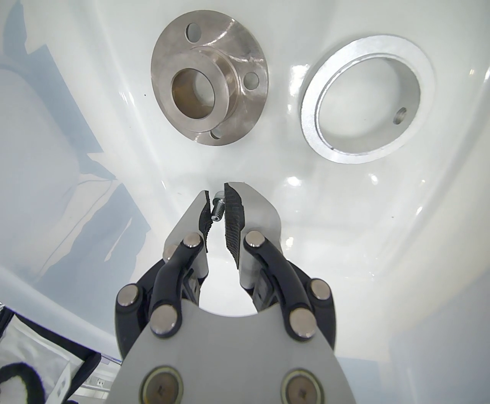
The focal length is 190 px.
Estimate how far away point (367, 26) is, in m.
0.06
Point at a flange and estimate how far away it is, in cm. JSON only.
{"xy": [209, 76], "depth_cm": 6.5}
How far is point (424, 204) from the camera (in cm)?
9.9
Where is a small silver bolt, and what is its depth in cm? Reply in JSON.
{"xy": [218, 201], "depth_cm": 12.6}
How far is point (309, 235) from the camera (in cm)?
13.8
